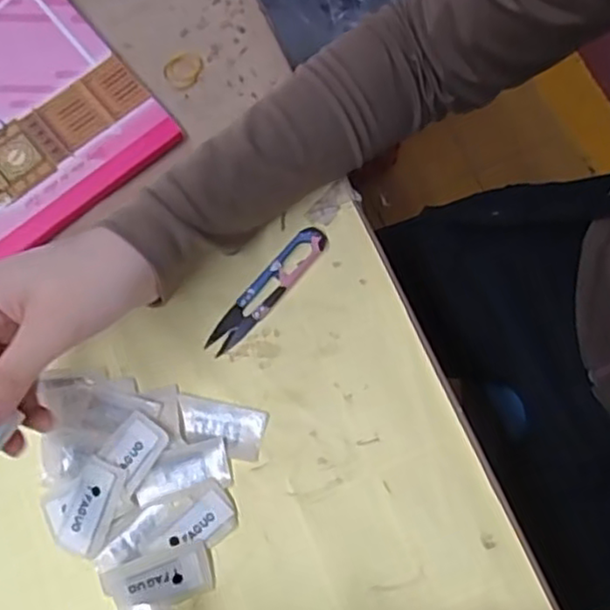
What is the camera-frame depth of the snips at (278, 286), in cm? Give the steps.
Opposite edges: (316, 228), (205, 349)
Physical size across the line of sight ~ 10.3 cm
Apparent size = sqrt((316 - 205)**2 + (349 - 228)**2) = 164 px
Focal length ~ 680 px
Depth = focal length * physical size / apparent size = 680 * 10.3 / 164 = 42.7 cm
